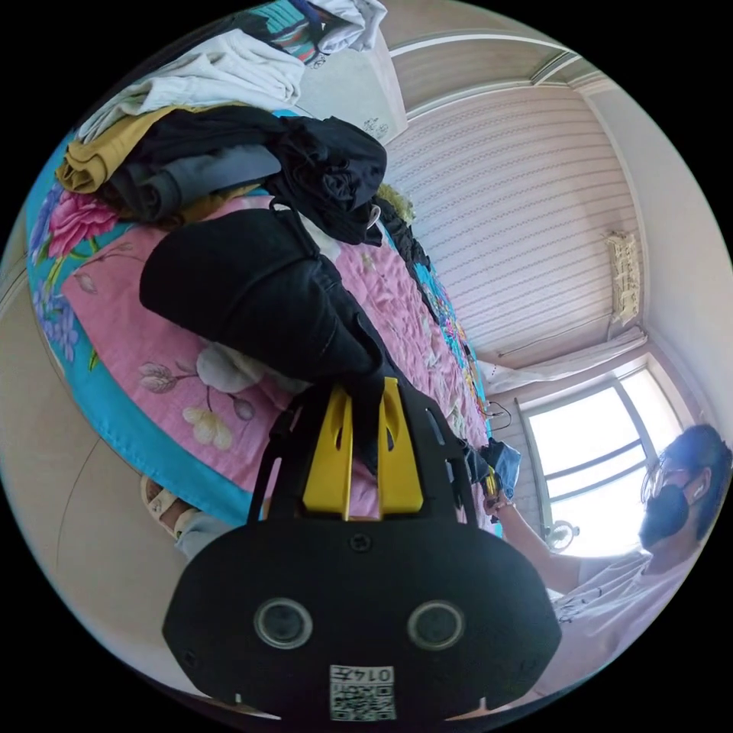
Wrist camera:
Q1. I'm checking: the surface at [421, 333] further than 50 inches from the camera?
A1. No

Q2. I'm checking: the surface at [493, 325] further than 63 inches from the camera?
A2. Yes

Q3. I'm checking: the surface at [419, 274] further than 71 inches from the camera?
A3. No

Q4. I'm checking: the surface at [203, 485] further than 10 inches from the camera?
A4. No

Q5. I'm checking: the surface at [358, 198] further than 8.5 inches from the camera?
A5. Yes

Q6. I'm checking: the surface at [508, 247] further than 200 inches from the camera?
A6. No

